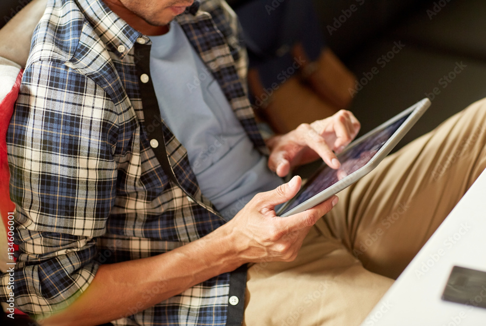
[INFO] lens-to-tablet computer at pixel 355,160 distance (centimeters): 71.3
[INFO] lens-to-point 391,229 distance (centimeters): 78.8
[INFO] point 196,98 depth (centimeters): 80.0
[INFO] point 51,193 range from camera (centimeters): 65.0
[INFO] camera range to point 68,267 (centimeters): 67.4
